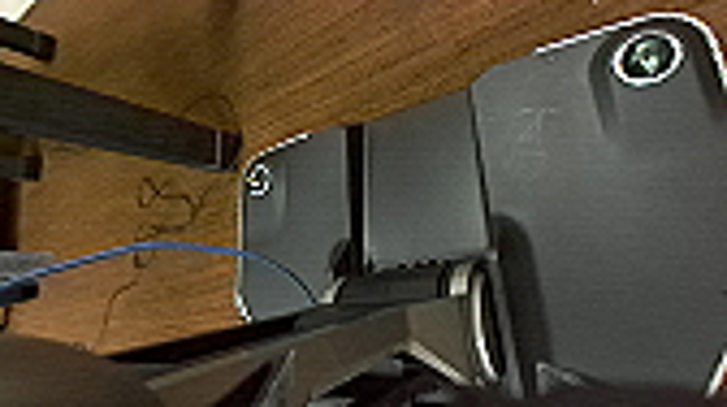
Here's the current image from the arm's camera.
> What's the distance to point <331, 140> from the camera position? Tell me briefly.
Around 59.7 cm.
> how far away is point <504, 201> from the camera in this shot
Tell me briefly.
Close to 43.2 cm.
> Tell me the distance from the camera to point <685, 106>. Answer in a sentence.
The camera is 36.6 cm from point <685, 106>.
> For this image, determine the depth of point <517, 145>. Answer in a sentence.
It's about 44.0 cm away.
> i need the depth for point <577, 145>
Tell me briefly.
41.0 cm.
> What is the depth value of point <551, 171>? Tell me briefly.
41.7 cm, roughly.
